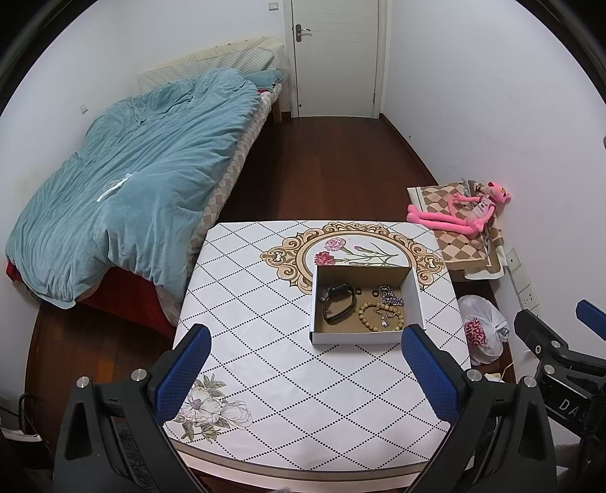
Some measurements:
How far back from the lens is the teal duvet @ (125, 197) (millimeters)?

386 millimetres

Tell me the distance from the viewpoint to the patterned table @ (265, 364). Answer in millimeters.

357 millimetres

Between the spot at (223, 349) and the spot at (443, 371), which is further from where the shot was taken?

The spot at (223, 349)

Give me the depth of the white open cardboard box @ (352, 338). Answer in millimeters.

334 millimetres

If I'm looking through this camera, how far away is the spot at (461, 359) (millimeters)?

331 millimetres

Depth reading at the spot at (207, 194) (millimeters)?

589 millimetres

